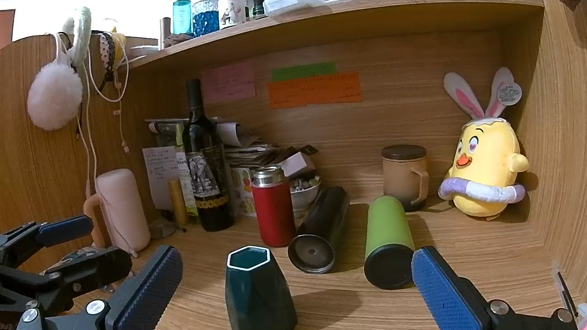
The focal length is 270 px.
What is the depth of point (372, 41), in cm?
50.0
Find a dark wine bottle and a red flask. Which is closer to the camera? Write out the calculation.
Dark wine bottle: at (201, 140), depth ≈ 47.9 cm
Red flask: at (269, 184), depth ≈ 41.4 cm
Comparison: 41.4 < 47.9
Answer: red flask
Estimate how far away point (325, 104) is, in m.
0.574
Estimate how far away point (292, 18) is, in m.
0.335
